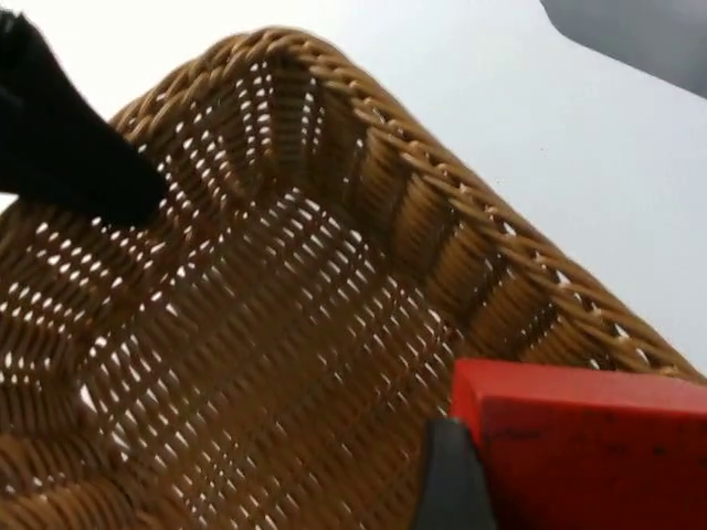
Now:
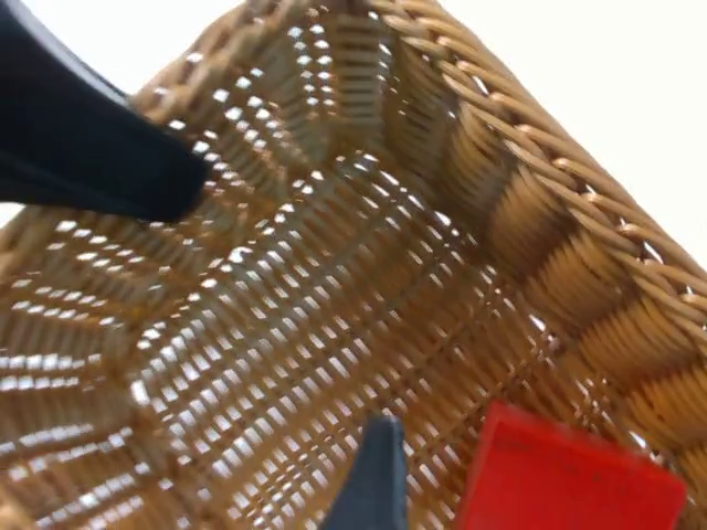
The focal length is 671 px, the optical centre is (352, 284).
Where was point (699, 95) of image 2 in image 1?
[596, 215]
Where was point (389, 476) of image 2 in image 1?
on the gripper
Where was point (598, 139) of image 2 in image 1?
hidden
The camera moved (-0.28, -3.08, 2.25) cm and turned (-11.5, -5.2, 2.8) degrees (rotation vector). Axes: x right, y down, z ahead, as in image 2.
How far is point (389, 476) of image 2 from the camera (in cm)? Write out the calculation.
Same point in image 1: it moves with the camera, so can't triangulate
Depth by eye ≈ 9.5 cm
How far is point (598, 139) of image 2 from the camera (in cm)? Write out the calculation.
Same point in image 1: hidden, so can't triangulate
Depth by eye ≈ 36.5 cm
